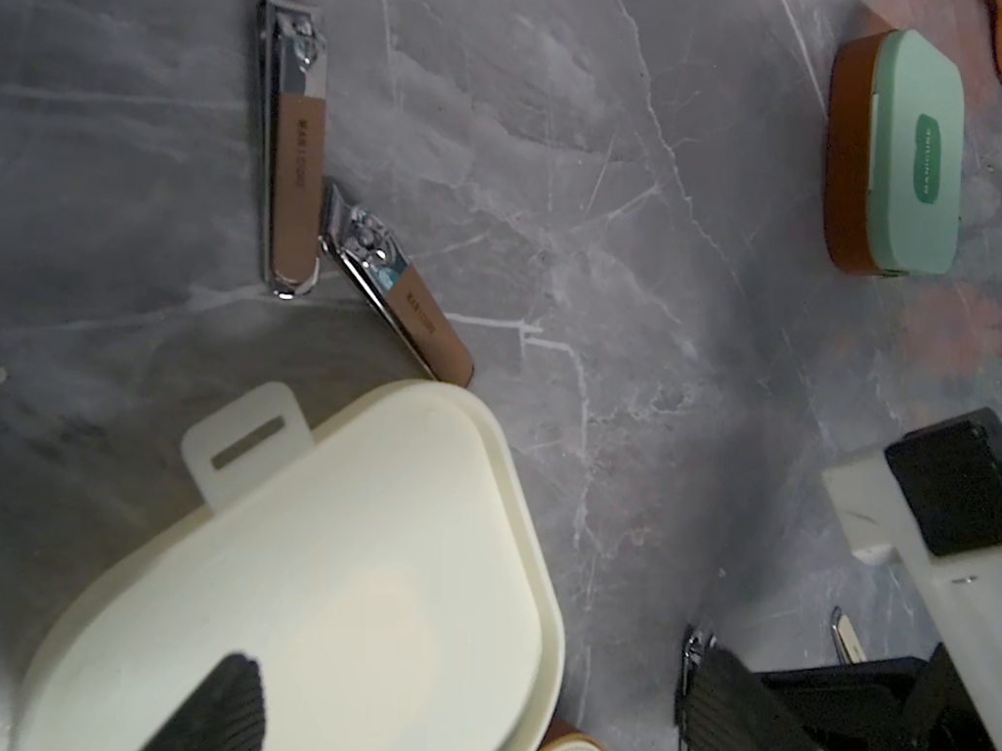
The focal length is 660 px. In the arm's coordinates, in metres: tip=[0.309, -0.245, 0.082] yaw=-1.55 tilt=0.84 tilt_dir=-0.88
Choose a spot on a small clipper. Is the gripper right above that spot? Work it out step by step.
Small clipper: at (362, 244)
Going straight down, the gripper lands at: (303, 567)
Gap right in the picture ≈ 0.011 m
Gap up in the picture ≈ 0.066 m
Picture right, in the arm's axes = (cos(yaw), sin(yaw)) = (cos(-1.55), sin(-1.55)) = (0.021, -1.000)
Picture up, in the arm's axes = (-sin(yaw), cos(yaw)) = (1.000, 0.021)
Move = gap right × picture right + gap up × picture up = 0.011 × (0.021, -1.000) + 0.066 × (1.000, 0.021) = (0.066, -0.010) m
Goal = tip + move = (0.309, -0.245) + (0.066, -0.010) = (0.375, -0.255) m
Length of the move = √(0.066² + (-0.010)²) = 0.067 m
Lined up (within 0.02 m)? 0.067 ≥ 0.02, so no
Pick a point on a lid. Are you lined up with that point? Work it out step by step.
Lid: at (916, 77)
Going straight down, the gripper lands at: (303, 567)
Gap right in the picture ≈ 0.303 m
Gap up in the picture ≈ 0.161 m
Picture right, in the arm's axes = (cos(yaw), sin(yaw)) = (cos(-1.55), sin(-1.55)) = (0.021, -1.000)
Picture up, in the arm's axes = (-sin(yaw), cos(yaw)) = (1.000, 0.021)
Move = gap right × picture right + gap up × picture up = 0.303 × (0.021, -1.000) + 0.161 × (1.000, 0.021) = (0.167, -0.300) m
Goal = tip + move = (0.309, -0.245) + (0.167, -0.300) = (0.476, -0.545) m
Length of the move = √(0.167² + (-0.300)²) = 0.343 m
Lined up (within 0.02 m)? 0.343 ≥ 0.02, so no
